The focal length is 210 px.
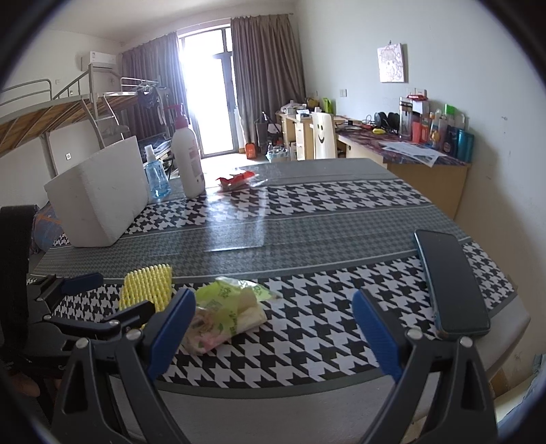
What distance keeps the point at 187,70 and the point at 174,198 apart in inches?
154.38

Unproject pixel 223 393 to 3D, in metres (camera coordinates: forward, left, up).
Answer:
(0.121, 0.038, -0.121)

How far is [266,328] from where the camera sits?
170 mm

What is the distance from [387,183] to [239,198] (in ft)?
1.031

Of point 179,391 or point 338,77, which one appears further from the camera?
point 338,77

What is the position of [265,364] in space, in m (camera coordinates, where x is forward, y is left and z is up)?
(0.141, 0.006, -0.104)

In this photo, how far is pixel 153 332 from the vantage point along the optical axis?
0.230 feet

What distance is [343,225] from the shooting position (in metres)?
0.286

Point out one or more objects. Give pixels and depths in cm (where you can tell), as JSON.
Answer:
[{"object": "blue spray bottle", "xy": [155, 178], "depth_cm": 42.1}, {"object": "tissue pack", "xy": [227, 313], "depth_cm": 15.6}, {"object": "foam box", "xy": [99, 198], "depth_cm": 25.7}, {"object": "dark phone", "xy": [450, 280]}, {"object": "foam net", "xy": [147, 289]}]

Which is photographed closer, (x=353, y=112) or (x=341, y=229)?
(x=341, y=229)

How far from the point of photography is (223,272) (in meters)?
0.230

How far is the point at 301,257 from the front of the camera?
241 mm

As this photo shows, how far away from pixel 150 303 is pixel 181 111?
14.10 inches

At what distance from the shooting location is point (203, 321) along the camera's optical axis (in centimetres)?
15.1

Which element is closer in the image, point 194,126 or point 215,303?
point 215,303

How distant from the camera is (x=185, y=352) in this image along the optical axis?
0.490 feet

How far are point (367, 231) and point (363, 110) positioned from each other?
1.781m

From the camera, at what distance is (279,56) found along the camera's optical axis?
2.678 meters
